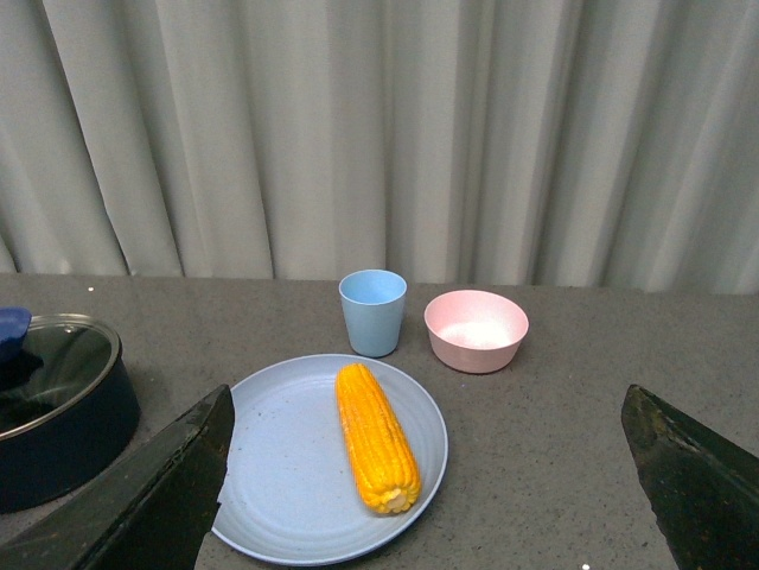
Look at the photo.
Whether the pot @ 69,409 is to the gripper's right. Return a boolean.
False
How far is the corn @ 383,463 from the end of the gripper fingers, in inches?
Around 11.5 in to the corn @ 383,463.
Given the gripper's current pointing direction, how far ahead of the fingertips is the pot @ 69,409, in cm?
20.2 cm more.
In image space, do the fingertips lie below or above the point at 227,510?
In the photo, the fingertips are above the point at 227,510.
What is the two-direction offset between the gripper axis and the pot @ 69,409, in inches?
Go 10.2 in left and 7.9 in down.
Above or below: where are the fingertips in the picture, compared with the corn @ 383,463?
The fingertips appear above the corn @ 383,463 in the picture.
